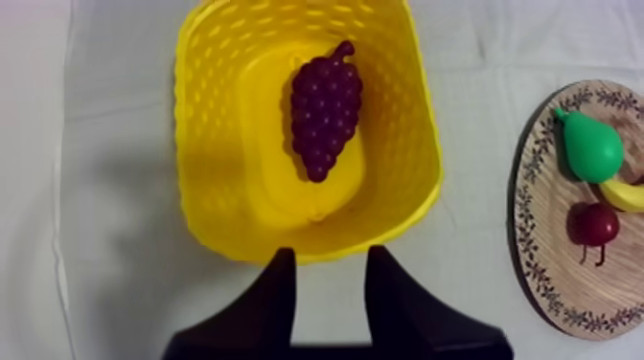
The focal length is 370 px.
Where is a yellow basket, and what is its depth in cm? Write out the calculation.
Pixel: (206, 163)
Edges: (175, 132), (437, 132)
Size in the image = 437 - 175 = 262 px
Physical size ≈ 19.3 cm
Distance = focal length * physical size / size in the image = 370 * 19.3 / 262 = 27.3 cm
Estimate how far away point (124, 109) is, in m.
0.38
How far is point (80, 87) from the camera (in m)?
0.39
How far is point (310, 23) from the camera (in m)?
0.35
